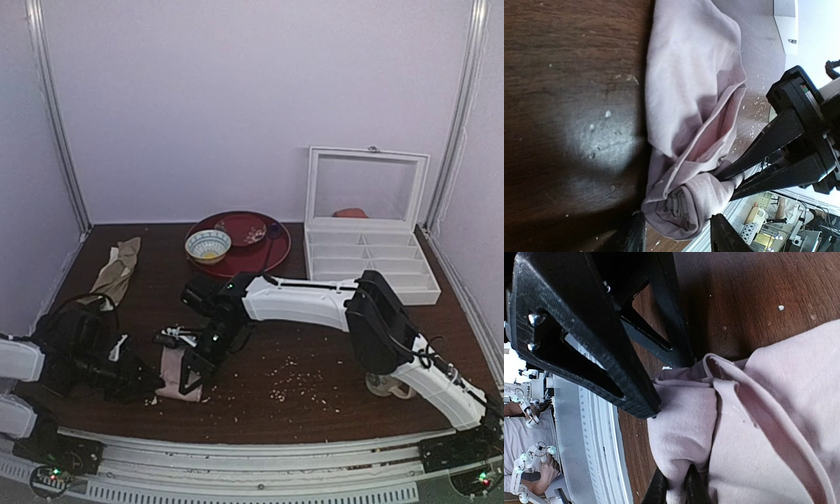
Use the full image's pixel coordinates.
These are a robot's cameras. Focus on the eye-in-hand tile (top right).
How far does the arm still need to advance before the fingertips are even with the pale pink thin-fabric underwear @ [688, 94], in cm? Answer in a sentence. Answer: The axial distance from the jaws to the pale pink thin-fabric underwear @ [688, 94] is 2.4 cm.
